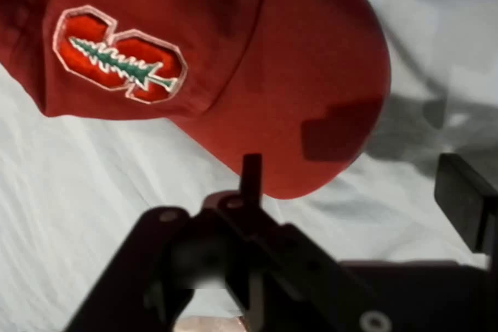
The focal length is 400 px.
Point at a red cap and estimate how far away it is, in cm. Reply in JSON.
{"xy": [297, 46], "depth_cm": 18.4}
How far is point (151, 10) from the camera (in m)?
0.17
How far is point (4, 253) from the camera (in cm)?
52.3
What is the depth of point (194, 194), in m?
0.29
